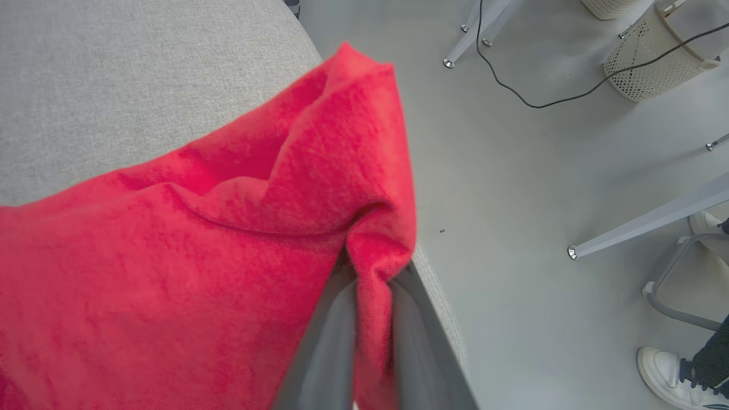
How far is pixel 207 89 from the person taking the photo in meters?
0.215

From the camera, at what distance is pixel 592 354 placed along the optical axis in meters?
0.697

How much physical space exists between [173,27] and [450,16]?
1132 mm

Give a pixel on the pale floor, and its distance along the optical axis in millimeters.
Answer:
(512,171), 856 millimeters

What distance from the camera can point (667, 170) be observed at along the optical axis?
97.8cm

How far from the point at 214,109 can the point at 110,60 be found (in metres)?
0.081

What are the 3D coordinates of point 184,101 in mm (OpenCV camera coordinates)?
(-132, -76, 204)

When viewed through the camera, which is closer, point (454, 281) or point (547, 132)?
point (454, 281)

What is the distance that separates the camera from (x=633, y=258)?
827 mm

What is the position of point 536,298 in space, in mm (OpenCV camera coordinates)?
(456, 248, 725)

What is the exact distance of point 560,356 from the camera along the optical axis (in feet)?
2.221

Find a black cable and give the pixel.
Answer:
(537, 107)

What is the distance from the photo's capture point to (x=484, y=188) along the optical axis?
32.12 inches

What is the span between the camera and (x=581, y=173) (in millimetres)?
909

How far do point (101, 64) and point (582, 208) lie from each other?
109.8 centimetres

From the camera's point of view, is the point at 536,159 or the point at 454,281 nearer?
the point at 454,281

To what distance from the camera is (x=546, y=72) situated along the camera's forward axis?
3.476 ft

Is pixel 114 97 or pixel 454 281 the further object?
pixel 454 281

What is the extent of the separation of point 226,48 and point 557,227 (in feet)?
3.026
